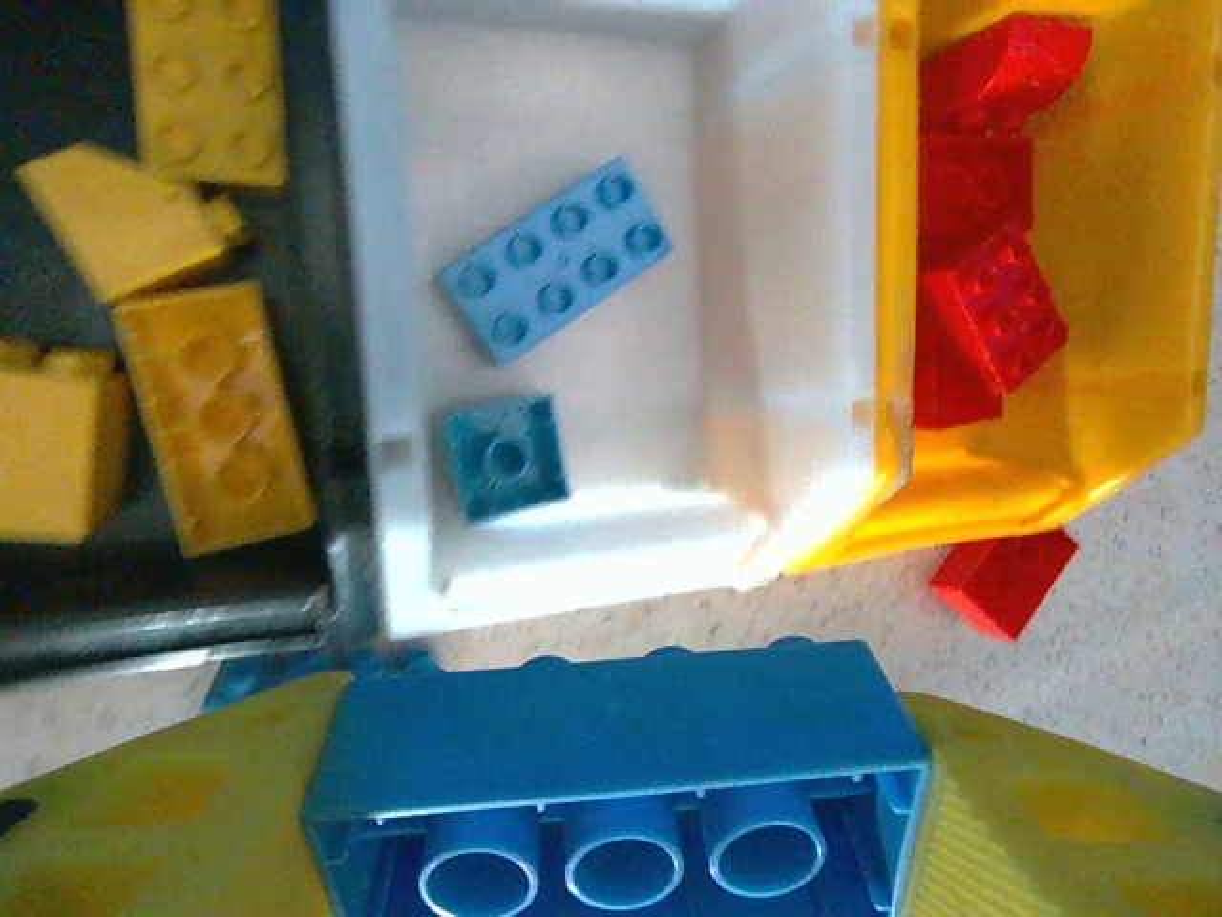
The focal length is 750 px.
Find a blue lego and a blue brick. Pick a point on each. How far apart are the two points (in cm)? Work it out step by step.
Blue lego: pixel (596, 237), depth ≈ 21.5 cm
Blue brick: pixel (503, 444), depth ≈ 21.3 cm
Gap across the image ≈ 6.5 cm
Depth gap = 21.5 − 21.3 = 0.2 cm
Straight-line distance = √(gap across the image² + depth gap²) = √(6.5² + 0.2²) = 6.5 cm
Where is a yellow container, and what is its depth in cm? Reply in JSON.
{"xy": [1127, 148], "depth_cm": 22.8}
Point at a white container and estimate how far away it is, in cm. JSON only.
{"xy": [715, 386], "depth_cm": 24.5}
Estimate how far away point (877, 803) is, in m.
0.087
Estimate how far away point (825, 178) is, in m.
0.180
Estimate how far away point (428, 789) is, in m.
0.076
